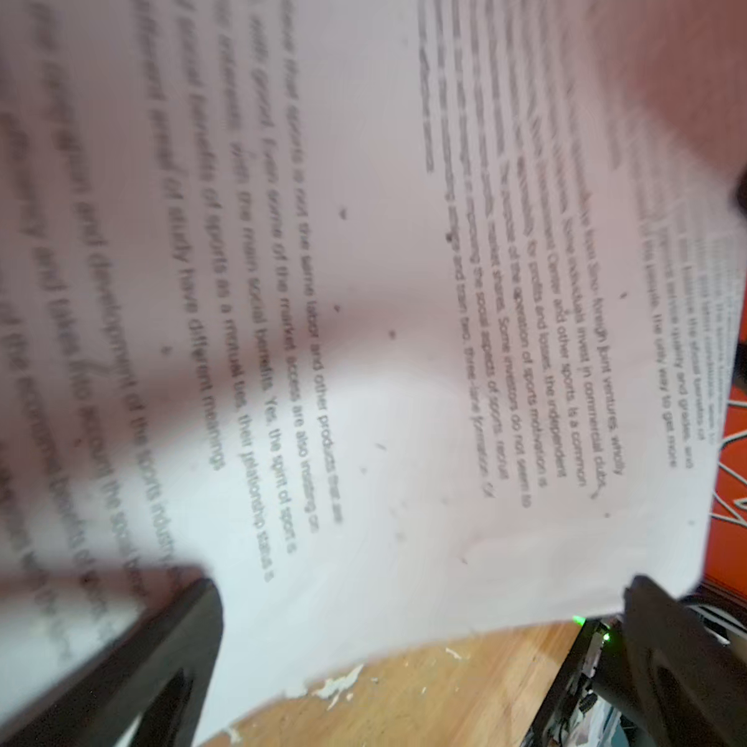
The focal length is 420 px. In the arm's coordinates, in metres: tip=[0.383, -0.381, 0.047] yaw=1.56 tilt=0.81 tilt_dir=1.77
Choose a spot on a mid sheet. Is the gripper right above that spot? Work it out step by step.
Mid sheet: pixel (393, 324)
Spot straight below the gripper: (335, 541)
Error right in the picture ≈ 0.020 m
Error up in the picture ≈ 0.052 m
Picture right, in the arm's axes = (cos(yaw), sin(yaw)) = (cos(1.56), sin(1.56)) = (0.011, 1.000)
Picture up, in the arm's axes = (-sin(yaw), cos(yaw)) = (-1.000, 0.011)
Move = error right × picture right + error up × picture up = 0.020 × (0.011, 1.000) + 0.052 × (-1.000, 0.011) = (-0.052, 0.021) m
New position = tip + move = (0.383, -0.381) + (-0.052, 0.021) = (0.331, -0.360) m
Distance to move = √((-0.052)² + 0.021²) = 0.056 m
Lined up (within 0.02 m)? 0.056 ≥ 0.02, so no
